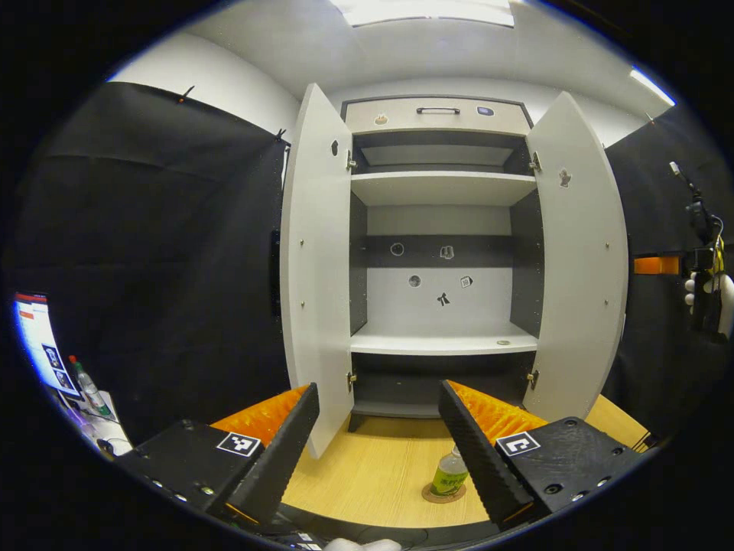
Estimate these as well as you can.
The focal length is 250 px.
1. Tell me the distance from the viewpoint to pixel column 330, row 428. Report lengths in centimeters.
37.9
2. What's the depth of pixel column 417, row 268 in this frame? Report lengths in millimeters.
732
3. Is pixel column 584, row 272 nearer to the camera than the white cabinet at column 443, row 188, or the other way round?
pixel column 584, row 272
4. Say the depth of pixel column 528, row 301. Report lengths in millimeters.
538
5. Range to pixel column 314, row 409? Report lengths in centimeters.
13.9
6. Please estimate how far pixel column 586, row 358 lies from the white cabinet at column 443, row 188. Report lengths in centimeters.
52.3
